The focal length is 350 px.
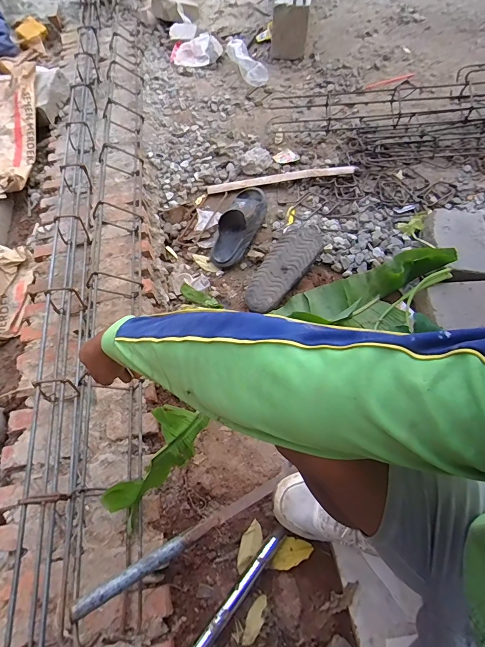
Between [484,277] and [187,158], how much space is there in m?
0.98

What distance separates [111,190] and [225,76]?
2.602ft

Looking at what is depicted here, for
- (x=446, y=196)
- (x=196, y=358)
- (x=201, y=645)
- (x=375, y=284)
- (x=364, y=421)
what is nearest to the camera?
(x=364, y=421)

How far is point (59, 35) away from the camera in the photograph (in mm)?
1579

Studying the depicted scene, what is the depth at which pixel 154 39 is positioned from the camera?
1.57m

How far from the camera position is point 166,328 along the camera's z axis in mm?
359

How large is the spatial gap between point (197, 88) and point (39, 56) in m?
0.75

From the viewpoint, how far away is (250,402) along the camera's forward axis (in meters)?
0.28

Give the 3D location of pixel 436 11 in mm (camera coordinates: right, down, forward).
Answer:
(846, -1361, 1546)

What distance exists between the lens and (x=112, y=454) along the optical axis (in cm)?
71.1

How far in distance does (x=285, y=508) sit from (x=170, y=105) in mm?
1389

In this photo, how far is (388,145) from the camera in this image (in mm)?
1241

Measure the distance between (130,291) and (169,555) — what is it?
1.905 ft

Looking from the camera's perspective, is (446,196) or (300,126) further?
(300,126)

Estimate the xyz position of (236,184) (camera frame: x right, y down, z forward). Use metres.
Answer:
(-0.021, -0.461, 1.173)

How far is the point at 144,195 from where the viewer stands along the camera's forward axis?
1.10m

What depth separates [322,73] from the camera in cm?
148.5

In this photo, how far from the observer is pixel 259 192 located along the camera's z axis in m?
1.10

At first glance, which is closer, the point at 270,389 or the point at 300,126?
the point at 270,389

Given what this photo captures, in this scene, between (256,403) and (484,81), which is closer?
(256,403)

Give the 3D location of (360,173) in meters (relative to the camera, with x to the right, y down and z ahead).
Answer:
(0.390, -0.495, 1.174)

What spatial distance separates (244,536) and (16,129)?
4.416 ft

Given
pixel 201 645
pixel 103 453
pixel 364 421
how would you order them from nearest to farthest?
pixel 364 421 → pixel 201 645 → pixel 103 453
